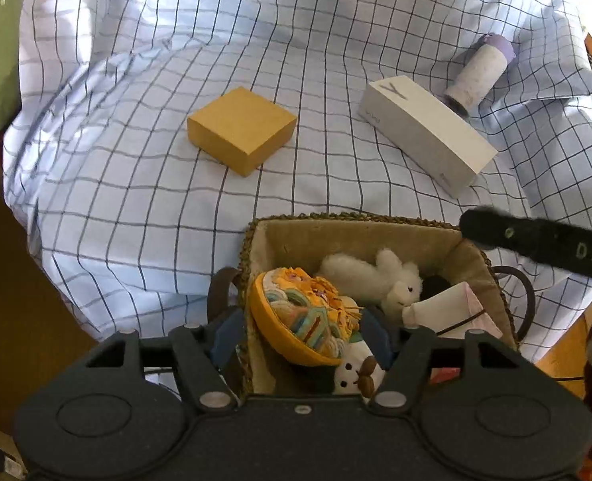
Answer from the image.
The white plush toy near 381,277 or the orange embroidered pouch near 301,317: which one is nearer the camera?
The orange embroidered pouch
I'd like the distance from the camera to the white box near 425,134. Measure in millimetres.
Roughly 310 millimeters
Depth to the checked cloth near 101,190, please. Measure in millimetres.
Roughly 253 millimeters
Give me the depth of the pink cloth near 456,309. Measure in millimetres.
Roughly 213 millimeters
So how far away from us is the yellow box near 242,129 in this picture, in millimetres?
Roughly 274 millimeters
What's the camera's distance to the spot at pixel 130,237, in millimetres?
Roughly 243 millimeters
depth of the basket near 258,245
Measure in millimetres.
Roughly 228 millimeters
